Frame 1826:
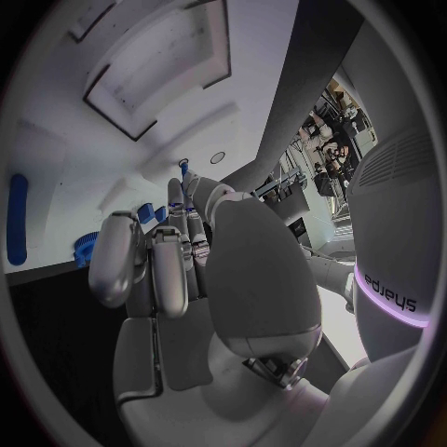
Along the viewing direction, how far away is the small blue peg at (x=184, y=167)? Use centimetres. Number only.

12.6

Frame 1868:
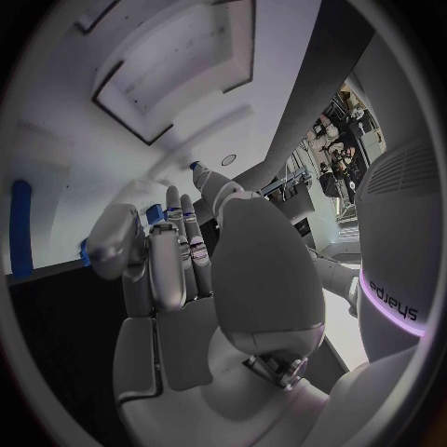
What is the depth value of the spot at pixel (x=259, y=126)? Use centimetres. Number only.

12.9

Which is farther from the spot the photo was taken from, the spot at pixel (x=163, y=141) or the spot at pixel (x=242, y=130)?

spot at pixel (x=242, y=130)

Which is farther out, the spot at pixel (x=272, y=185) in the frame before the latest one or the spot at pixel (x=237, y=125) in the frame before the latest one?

spot at pixel (x=272, y=185) in the frame before the latest one

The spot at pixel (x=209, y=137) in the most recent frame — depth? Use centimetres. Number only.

10.3

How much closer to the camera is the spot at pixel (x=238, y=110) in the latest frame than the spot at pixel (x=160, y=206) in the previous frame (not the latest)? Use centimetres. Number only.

9.9

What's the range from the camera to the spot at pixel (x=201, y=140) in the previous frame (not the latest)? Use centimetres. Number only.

11.5

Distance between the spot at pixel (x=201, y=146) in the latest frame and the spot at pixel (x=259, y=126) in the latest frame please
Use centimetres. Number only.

7.5

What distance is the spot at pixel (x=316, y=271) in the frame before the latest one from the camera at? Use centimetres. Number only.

38.6

